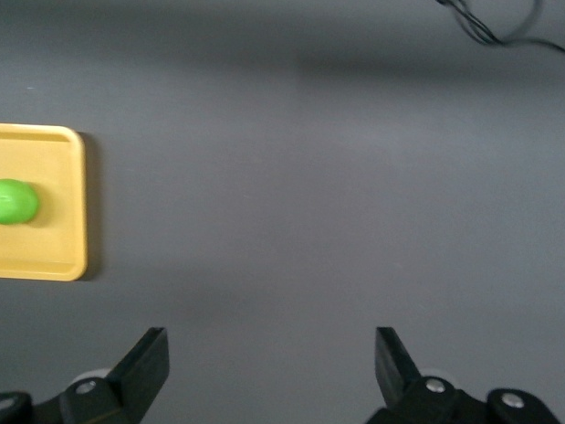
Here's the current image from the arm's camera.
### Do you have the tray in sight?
yes

